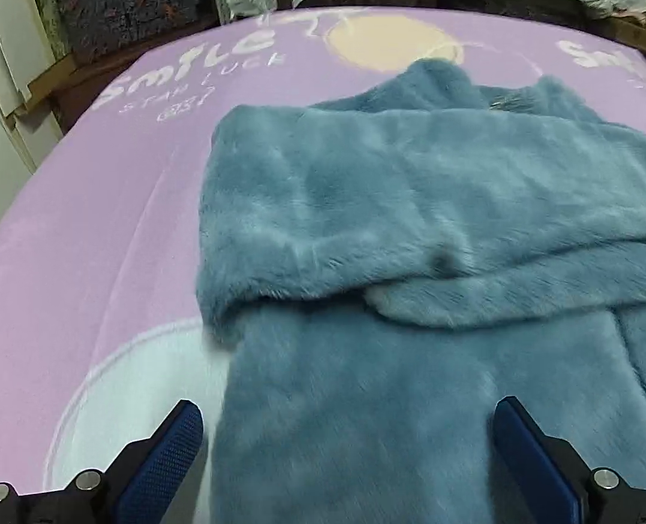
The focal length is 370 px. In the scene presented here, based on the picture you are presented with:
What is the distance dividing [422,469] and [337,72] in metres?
0.328

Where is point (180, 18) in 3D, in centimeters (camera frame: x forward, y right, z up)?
(93.9, -46.9, 79.3)

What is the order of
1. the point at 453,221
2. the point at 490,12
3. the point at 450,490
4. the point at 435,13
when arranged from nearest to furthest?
the point at 450,490 < the point at 453,221 < the point at 435,13 < the point at 490,12

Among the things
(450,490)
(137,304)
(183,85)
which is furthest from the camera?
(183,85)

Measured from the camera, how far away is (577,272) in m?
0.120

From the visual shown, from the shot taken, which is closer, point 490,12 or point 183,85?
point 183,85

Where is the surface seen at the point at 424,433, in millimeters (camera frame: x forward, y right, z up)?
(97, 30, -50)

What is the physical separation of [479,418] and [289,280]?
7.6 cm

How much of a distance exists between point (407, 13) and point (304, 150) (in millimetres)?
416

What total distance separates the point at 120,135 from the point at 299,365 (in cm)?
29.8

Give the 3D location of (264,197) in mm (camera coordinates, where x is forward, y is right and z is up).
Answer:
(153, -25, 27)

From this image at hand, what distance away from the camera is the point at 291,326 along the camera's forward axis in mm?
124

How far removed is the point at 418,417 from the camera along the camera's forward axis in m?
0.101

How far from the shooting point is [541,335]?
116 mm

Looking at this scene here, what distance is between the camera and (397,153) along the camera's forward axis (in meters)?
0.166

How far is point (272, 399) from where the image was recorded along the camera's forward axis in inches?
4.28

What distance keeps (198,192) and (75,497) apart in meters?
0.180

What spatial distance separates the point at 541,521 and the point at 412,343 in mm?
71

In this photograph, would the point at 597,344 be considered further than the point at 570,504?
Yes

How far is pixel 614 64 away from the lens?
0.370 meters

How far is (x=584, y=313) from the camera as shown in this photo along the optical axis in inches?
4.69

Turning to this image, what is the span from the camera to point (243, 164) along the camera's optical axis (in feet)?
0.541

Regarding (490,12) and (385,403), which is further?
(490,12)
